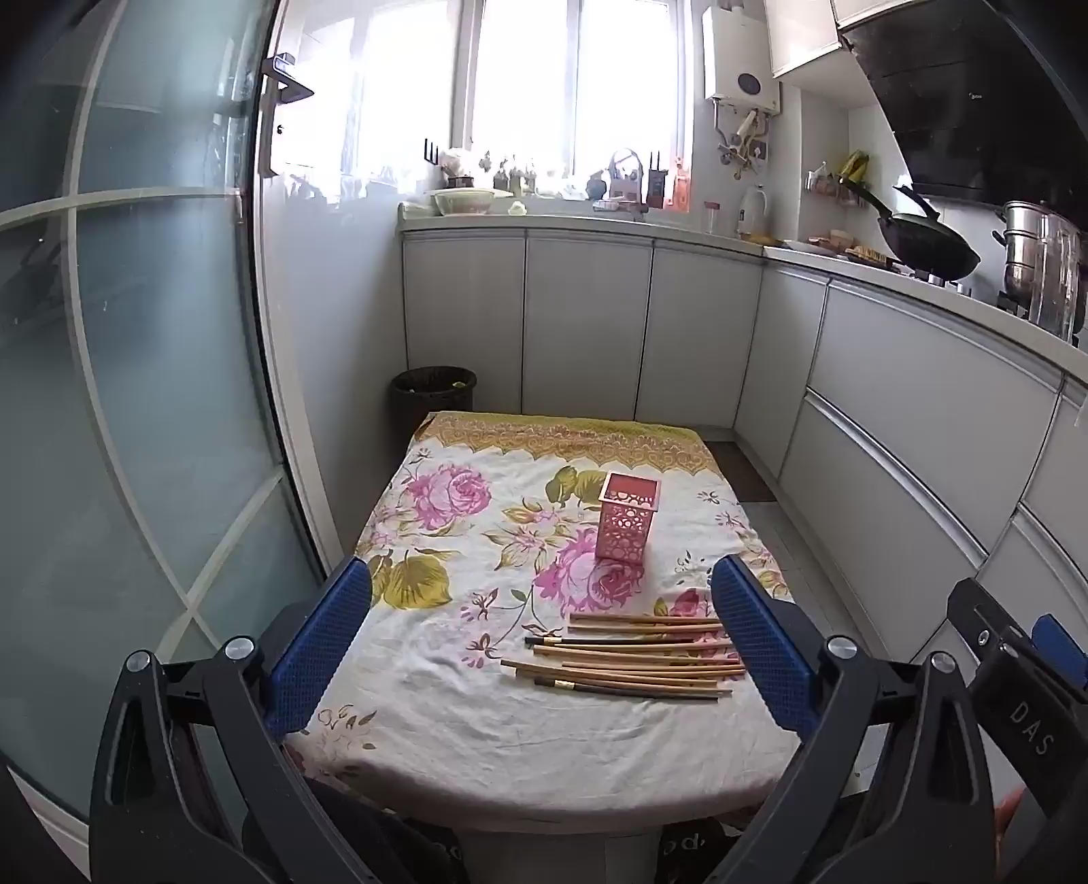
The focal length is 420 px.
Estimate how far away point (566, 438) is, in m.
0.850
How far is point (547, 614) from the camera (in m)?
0.476
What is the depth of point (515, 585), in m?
0.517
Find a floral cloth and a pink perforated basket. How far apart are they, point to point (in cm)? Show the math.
Floral cloth: pixel (477, 541), depth ≈ 58.6 cm
Pink perforated basket: pixel (613, 538), depth ≈ 54.6 cm
Offset in the image plane ≈ 18.8 cm
Depth offset = 58.6 − 54.6 = 4.0 cm
Total distance = √(offset in the image plane² + depth offset²) = √(18.8² + 4.0²) = 19.2 cm
